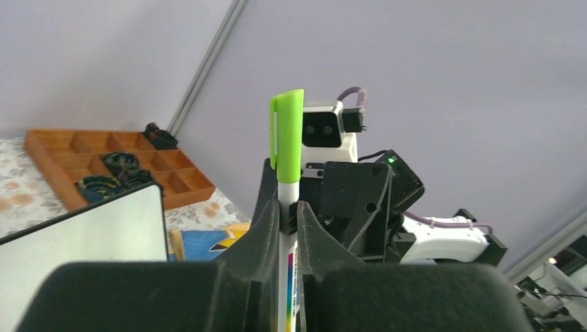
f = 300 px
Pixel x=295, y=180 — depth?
14 cm
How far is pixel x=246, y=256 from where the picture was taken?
8 cm
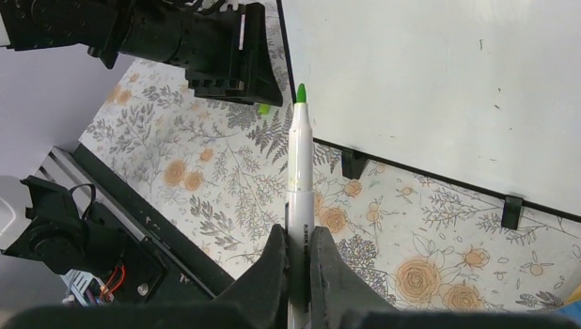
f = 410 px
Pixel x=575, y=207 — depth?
29 cm
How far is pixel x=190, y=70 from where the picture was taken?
43 cm
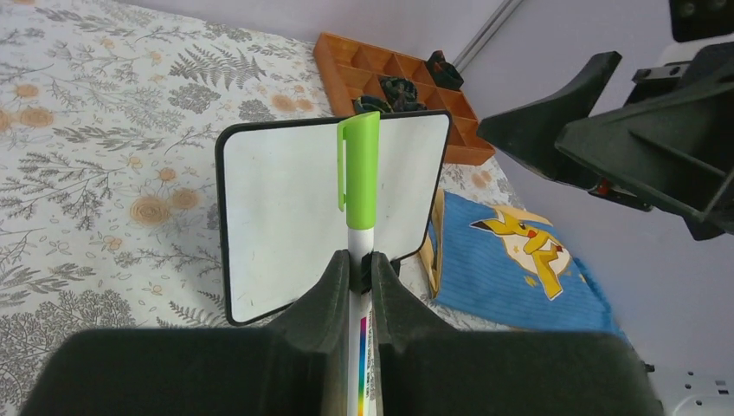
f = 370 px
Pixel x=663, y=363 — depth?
72 cm
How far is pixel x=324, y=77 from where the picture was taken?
70 cm
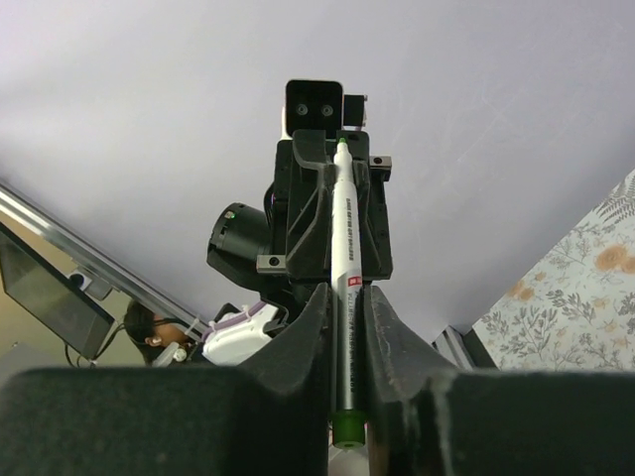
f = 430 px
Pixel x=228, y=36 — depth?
66 cm
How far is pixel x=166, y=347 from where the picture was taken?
80 cm
